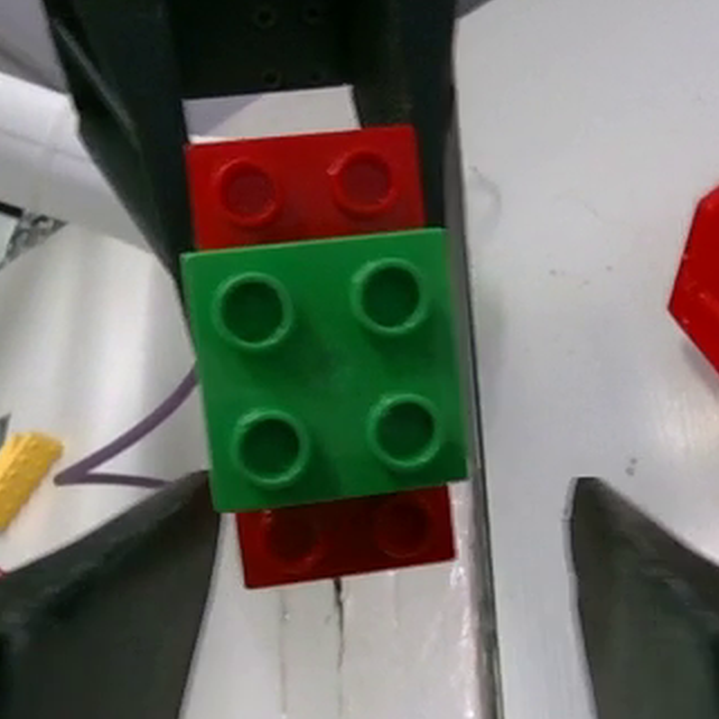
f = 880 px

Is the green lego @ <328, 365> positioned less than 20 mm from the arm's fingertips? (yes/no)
No
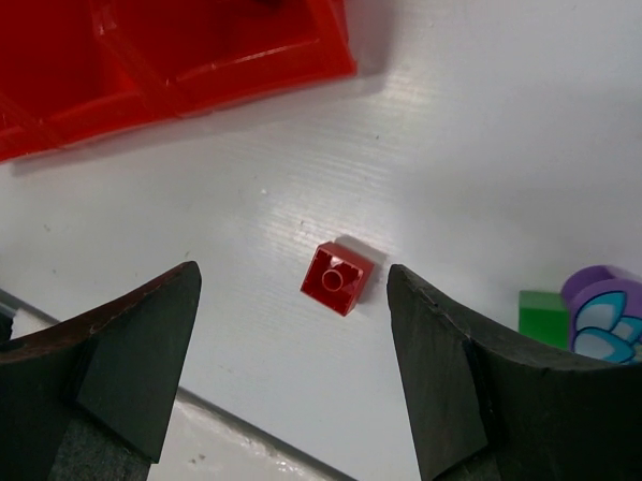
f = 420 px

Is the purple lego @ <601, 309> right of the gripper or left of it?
Right
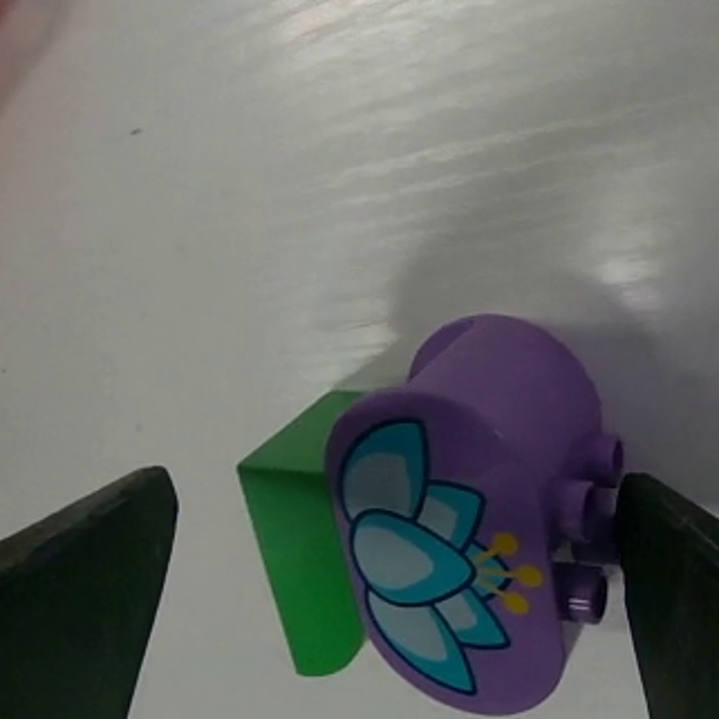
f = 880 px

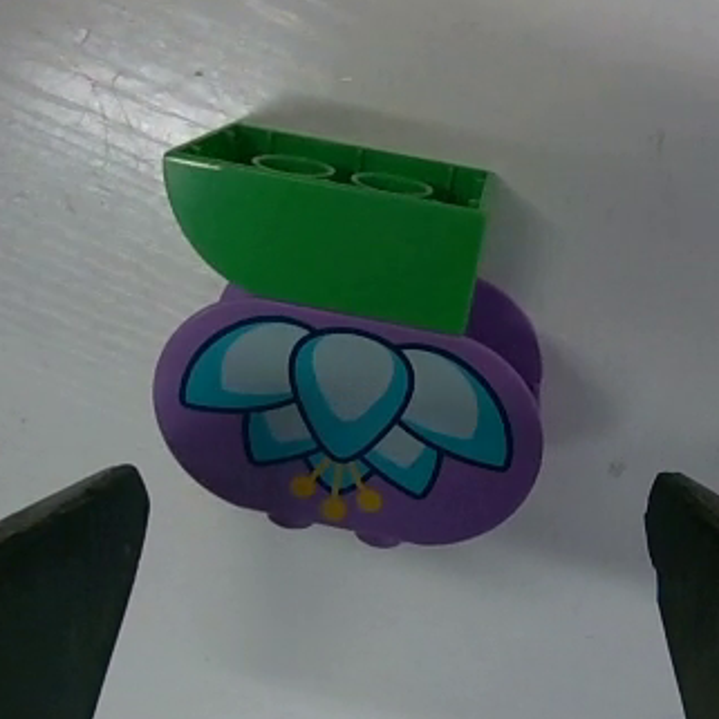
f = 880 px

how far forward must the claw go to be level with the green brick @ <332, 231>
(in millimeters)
10 mm
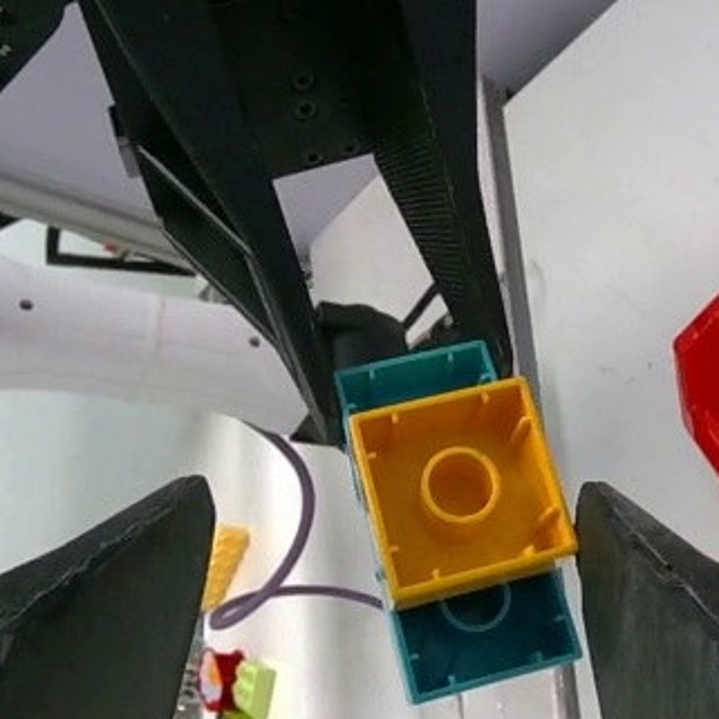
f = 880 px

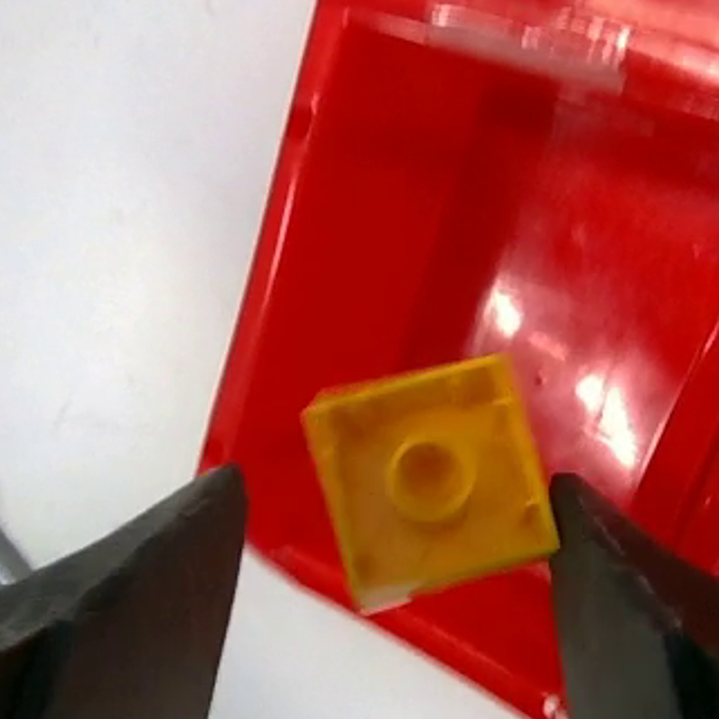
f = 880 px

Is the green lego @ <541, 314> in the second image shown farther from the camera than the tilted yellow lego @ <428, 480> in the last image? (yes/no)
Yes
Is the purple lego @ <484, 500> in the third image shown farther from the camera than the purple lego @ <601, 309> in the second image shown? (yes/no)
No
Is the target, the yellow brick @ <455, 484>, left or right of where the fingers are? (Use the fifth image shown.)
Right
